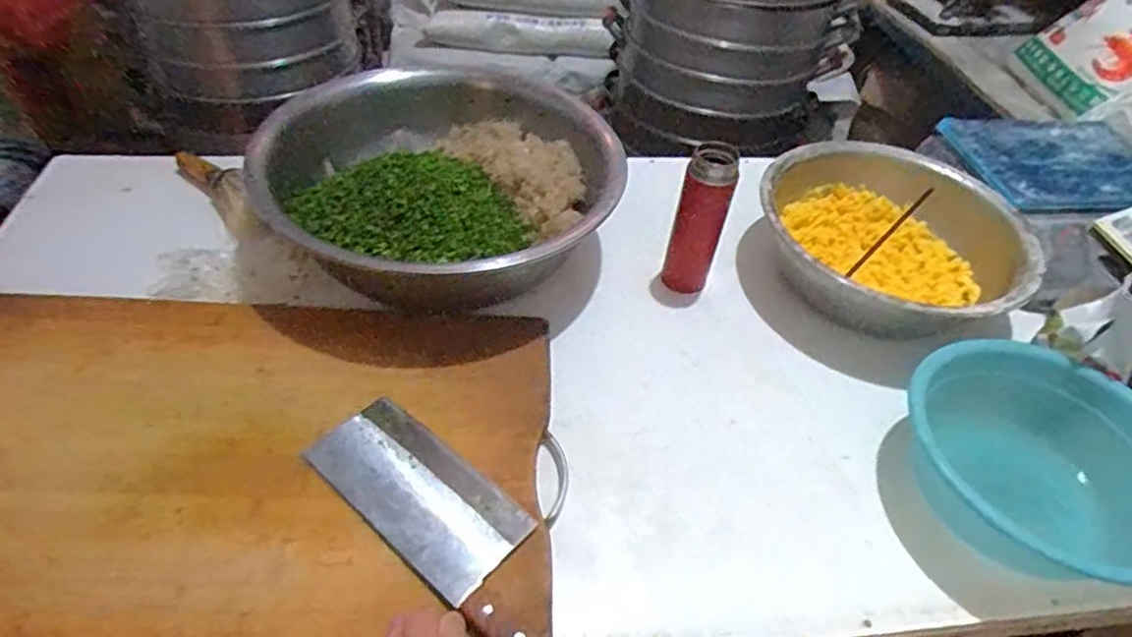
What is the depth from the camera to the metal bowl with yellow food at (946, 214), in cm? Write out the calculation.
Edge pixels: (759, 187), (1042, 281)
True size across the line of sight ~ 41.8 cm
Size in the image = sqrt((1042 - 759)**2 + (281 - 187)**2) = 298 px
Focal length ~ 650 px
Distance = focal length * true size / size in the image = 650 * 41.8 / 298 = 91.2 cm
